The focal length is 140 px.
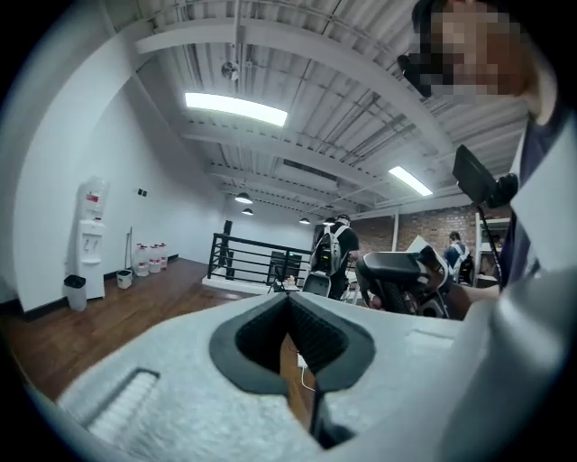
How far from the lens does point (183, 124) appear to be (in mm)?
1838

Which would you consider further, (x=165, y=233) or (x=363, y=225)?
(x=363, y=225)

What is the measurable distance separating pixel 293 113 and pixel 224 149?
2039 millimetres

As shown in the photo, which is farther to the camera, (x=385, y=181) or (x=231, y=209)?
(x=231, y=209)

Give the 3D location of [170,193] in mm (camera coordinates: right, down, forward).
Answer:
(-2431, -695, 2298)

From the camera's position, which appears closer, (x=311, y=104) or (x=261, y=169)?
(x=311, y=104)

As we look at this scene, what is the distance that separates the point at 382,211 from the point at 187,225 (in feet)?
18.162

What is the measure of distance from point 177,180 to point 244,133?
1.769 metres

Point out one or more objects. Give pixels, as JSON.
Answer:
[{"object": "backpack", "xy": [335, 254]}, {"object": "water dispenser", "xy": [91, 239]}, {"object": "black railing", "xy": [248, 257]}]

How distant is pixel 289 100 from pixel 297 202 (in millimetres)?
3491

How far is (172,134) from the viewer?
5.828 ft

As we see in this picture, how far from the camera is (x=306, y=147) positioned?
2460 mm

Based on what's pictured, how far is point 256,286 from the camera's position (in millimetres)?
2401

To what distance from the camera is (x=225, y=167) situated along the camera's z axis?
3.793 m

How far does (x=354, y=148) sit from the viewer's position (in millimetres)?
2141

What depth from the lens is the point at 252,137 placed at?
2.235 m

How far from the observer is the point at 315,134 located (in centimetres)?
206.6

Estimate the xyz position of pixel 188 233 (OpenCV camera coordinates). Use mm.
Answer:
(-2808, 180, 3397)
